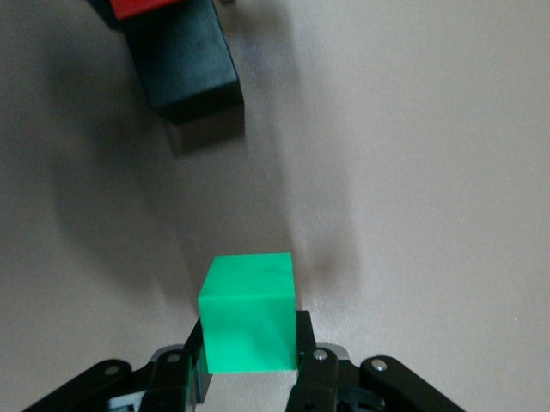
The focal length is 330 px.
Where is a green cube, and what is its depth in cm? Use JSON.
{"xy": [247, 298], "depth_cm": 12.5}
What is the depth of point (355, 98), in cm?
16.2
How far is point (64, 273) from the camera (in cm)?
16.1
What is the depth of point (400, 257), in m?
0.169
